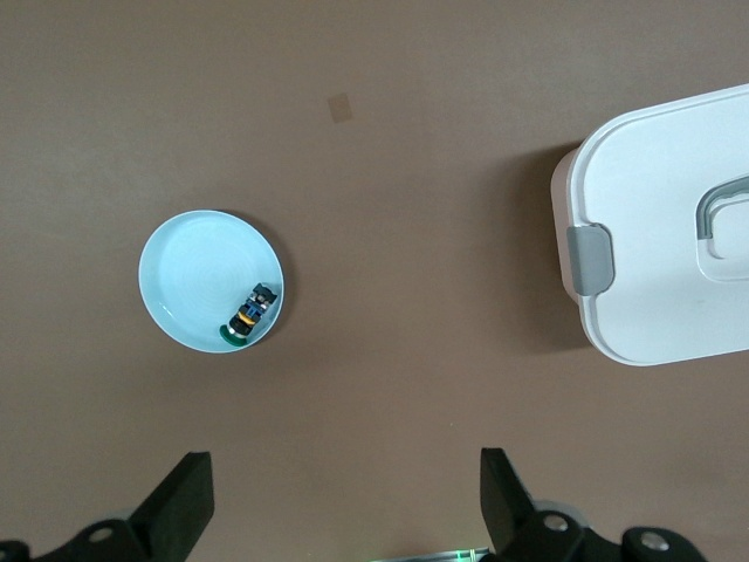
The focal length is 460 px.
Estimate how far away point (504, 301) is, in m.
0.579
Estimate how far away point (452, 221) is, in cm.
55.8
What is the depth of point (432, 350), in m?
0.599
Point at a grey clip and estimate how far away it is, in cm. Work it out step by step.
Pixel: (589, 258)
Edge pixels: (587, 224), (596, 296)
Apparent size = √((596 - 587)² + (296 - 224)²) = 73 px
Real size ≈ 6.7 cm
Distance = focal length · real size / apparent size = 460 · 6.7 / 73 = 42.2 cm
